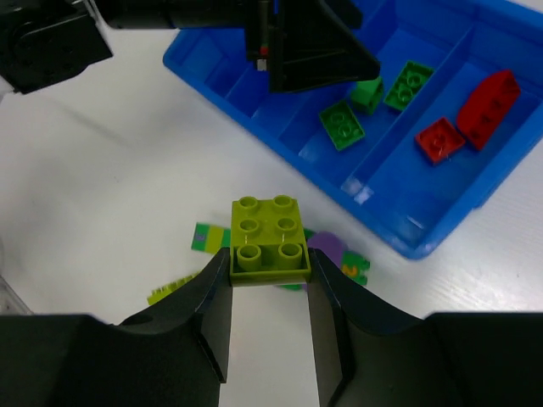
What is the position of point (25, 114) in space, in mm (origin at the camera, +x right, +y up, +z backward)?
(-464, 172, -606)

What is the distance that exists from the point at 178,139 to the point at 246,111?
0.378 feet

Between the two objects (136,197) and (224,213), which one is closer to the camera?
(224,213)

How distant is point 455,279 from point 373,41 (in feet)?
0.817

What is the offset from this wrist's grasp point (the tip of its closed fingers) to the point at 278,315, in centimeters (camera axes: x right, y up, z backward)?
(0.4, -9.6, -21.3)

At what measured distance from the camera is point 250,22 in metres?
0.227

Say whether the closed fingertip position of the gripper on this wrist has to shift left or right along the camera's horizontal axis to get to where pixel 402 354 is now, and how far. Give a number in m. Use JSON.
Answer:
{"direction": "right", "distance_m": 0.020}

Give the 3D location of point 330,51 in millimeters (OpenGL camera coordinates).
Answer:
(37, 110, -233)

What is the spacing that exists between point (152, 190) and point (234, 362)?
0.248 meters

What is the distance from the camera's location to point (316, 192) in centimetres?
36.8

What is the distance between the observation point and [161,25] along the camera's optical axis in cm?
24.2

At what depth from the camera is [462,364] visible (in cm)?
3.4

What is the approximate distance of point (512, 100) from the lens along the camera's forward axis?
0.288 meters

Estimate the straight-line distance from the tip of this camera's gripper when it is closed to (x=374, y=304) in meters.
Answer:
0.070

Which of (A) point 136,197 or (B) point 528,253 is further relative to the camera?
(A) point 136,197

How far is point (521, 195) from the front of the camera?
295 millimetres

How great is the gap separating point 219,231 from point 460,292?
0.247 meters

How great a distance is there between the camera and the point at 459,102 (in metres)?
0.322

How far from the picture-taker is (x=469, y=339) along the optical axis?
33mm

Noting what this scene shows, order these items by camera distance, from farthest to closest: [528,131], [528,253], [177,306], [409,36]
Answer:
[409,36]
[528,253]
[528,131]
[177,306]

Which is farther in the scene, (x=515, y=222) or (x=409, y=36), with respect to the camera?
(x=409, y=36)

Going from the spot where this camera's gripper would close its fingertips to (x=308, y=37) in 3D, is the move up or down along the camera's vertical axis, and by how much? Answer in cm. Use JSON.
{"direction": "up", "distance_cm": 13.7}

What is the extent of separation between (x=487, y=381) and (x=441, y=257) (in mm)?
312

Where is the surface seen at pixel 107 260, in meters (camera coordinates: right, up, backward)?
(-0.241, -0.075, -0.469)

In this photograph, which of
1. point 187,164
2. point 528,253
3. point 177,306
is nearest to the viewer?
point 177,306

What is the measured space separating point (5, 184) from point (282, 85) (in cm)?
60.6

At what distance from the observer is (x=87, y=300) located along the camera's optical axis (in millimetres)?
471
